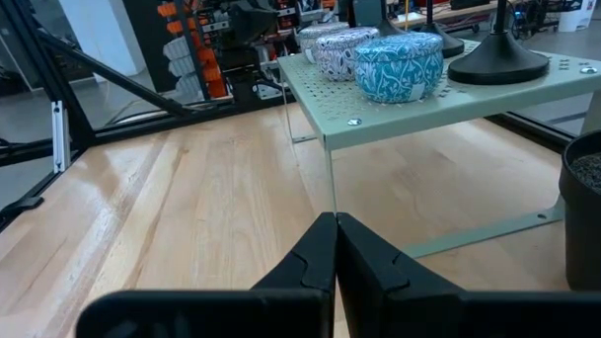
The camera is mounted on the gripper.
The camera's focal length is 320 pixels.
| further back: pixel (469, 196) or pixel (65, 106) | pixel (65, 106) |
| sensor-to-pixel (285, 192) distance (cm) | 40.5 |
| pixel (82, 197) observed depth (cm) | 49.1 |
